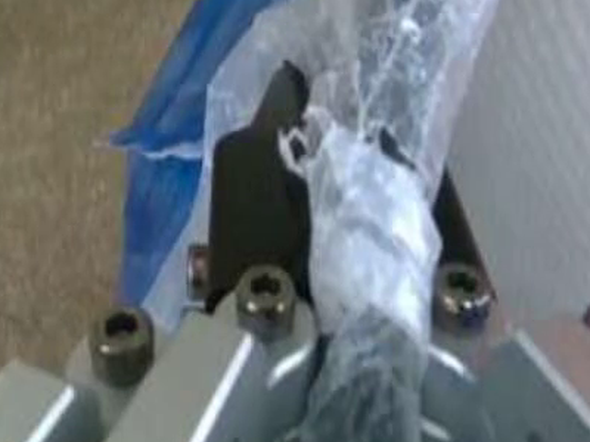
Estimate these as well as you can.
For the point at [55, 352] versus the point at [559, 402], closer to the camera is the point at [559, 402].
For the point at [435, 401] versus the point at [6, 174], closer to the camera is the point at [435, 401].
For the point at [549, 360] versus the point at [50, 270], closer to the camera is the point at [549, 360].
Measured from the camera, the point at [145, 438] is 3.1 inches away.
